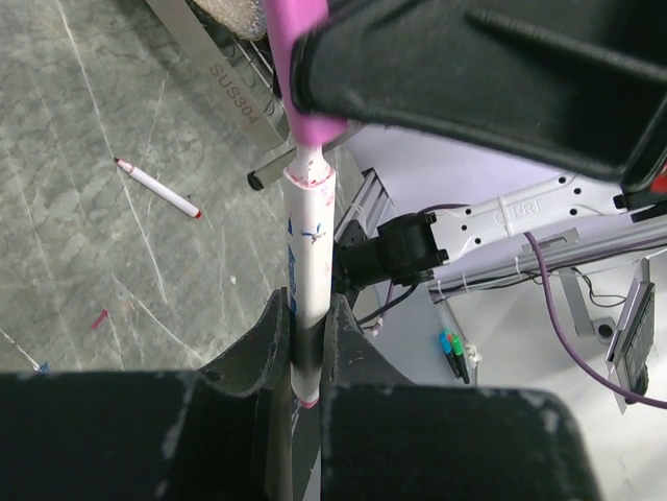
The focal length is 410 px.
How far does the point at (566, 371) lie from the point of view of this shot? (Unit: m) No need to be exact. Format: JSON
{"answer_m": 1.05}
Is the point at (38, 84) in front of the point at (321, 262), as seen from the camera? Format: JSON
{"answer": false}
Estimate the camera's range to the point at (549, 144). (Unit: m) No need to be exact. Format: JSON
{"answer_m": 0.09}
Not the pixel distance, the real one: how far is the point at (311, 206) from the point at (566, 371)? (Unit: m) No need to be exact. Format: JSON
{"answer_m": 1.18}
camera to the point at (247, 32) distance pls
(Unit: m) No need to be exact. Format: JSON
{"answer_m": 0.47}
